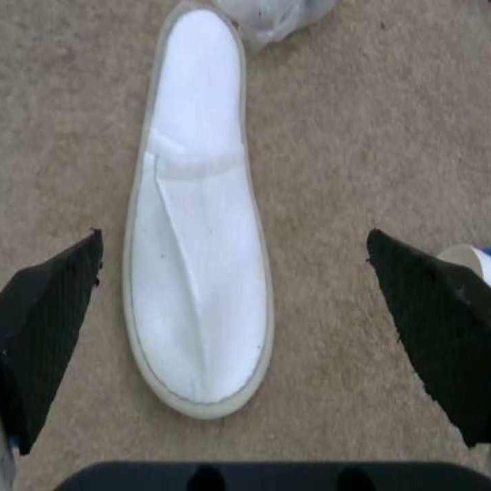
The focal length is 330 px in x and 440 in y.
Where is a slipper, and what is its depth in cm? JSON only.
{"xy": [196, 226], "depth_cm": 24.1}
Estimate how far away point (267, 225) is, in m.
0.28
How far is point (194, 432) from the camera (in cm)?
22.5
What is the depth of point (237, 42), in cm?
31.2
